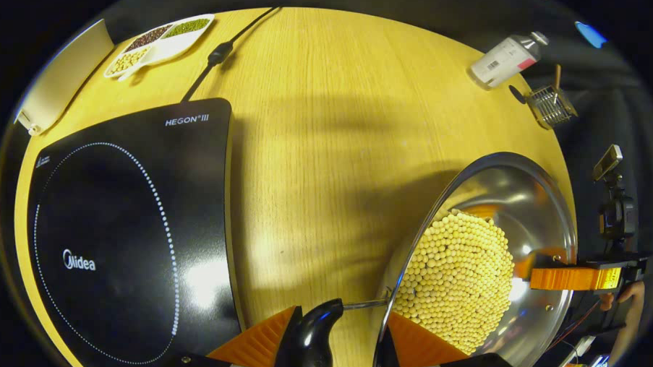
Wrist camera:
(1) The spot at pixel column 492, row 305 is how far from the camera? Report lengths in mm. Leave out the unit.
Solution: 162
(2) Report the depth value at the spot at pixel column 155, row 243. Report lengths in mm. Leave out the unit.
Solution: 110
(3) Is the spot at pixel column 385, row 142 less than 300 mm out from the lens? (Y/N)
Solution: Y.
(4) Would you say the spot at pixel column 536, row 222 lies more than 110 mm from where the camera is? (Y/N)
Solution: Y.
